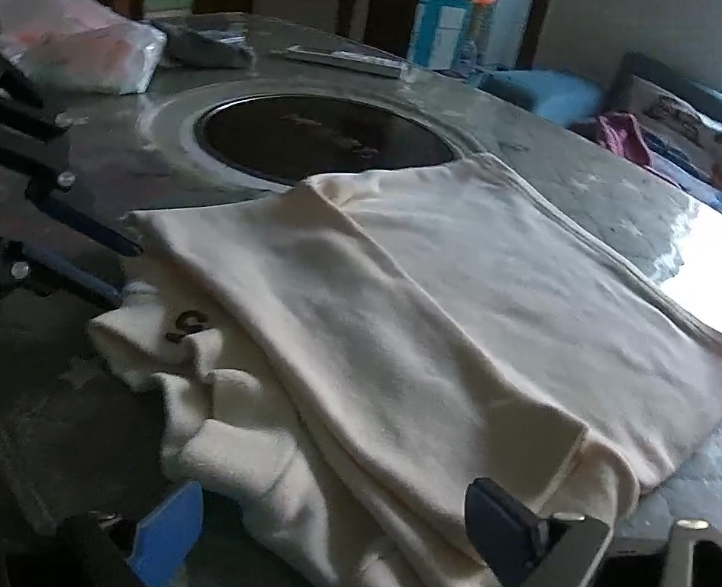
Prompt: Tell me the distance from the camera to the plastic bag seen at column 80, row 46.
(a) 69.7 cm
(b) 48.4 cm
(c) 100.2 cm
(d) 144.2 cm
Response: b

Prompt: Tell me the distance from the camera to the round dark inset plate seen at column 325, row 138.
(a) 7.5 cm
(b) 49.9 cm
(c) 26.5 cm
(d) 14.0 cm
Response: b

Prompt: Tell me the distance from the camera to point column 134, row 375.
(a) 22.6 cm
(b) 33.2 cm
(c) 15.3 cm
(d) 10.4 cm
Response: a

